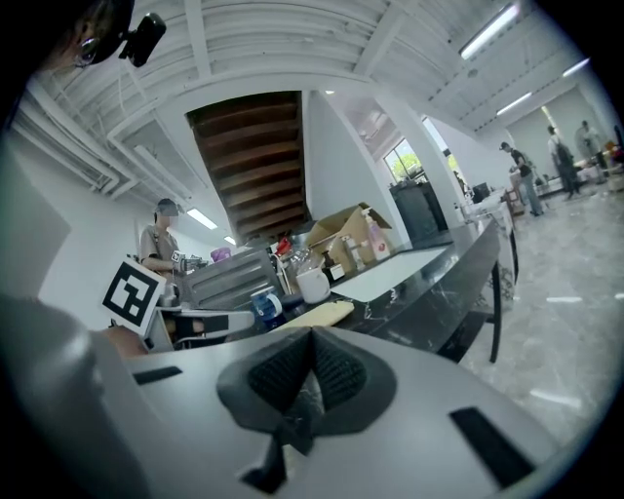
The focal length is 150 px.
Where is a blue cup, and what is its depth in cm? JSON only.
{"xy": [262, 304], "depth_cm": 36.8}
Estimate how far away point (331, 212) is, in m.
1.944
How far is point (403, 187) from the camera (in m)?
1.256
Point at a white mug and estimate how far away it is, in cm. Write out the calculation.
Location: (315, 286)
Endpoints: (300, 292), (328, 280)
Apparent size = sqrt((328 - 300)^2 + (292 - 280)^2) = 30 px
Actual size: about 9.0 cm
Depth = focal length * actual size / apparent size = 150 * 9.0 / 30 = 45.0 cm
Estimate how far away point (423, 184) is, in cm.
138.7
